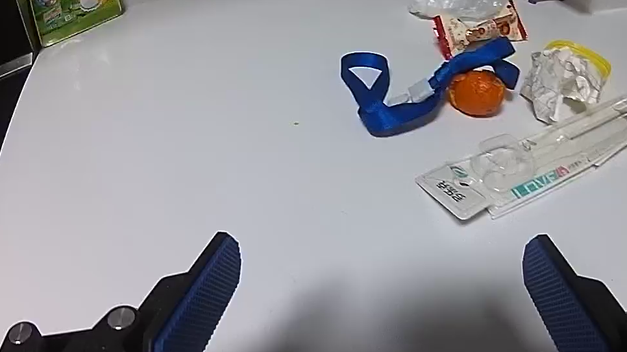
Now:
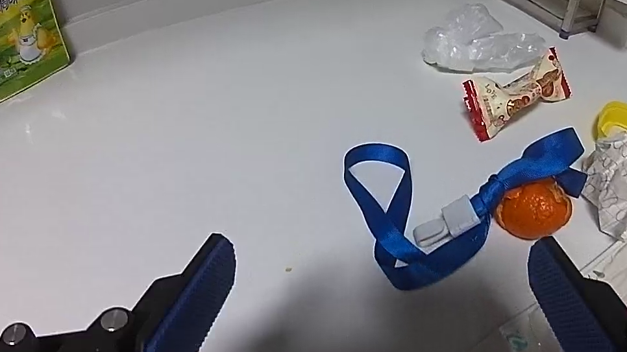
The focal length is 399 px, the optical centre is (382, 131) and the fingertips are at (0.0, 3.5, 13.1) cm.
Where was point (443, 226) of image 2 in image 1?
[408, 96]
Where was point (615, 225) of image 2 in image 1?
[547, 112]
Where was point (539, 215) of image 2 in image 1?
[478, 90]
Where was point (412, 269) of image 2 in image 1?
[381, 114]
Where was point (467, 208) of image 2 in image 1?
[425, 85]
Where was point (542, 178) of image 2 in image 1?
[480, 65]
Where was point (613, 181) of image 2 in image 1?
[540, 74]
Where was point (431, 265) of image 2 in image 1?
[395, 115]
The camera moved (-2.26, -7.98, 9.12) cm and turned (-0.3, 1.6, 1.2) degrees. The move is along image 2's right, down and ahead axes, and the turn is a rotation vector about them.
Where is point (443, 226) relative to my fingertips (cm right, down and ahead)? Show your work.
Match in image 1: (408, 96)
Lens distortion: small
Corrected for the turn = (408, 96) rotated by (0.3, -1.6, -1.2) degrees = (396, 94)
Disparity in y = 94 − 226 = -132 px
Pixels from centre = 94 − 131 = -37 px
Depth = (focal length × move down − pixels from centre × move ahead) / disparity = (399 × (-7.98) − (-37) × 9.12) / (-132) = (-3184.02 − (-337.44)) / (-132) = -2846.58 / (-132) = 21.6 cm
Right of the camera ≈ 3.4 cm
Down from the camera ≈ 5.3 cm
From the fingertips = (right, down, depth) − fingertips = (3.4, 5.3, 21.6) − (0.0, 3.5, 13.1) = (3.4, 1.8, 8.5) cm
If I closed now, would that point be between the fingertips? no
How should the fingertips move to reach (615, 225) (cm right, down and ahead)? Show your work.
Match in image 1: (547, 112)
Lens distortion: too large to triangulate
Depth ≈ 22.2 cm
Right of the camera ≈ 15.2 cm
Down from the camera ≈ 6.2 cm
From the fingertips = (right, down, depth) − fingertips = (15.2, 6.2, 22.2) − (0.0, 3.5, 13.1) = (15.2, 2.7, 9.1) cm
If I closed now, would that point be between the fingertips? no
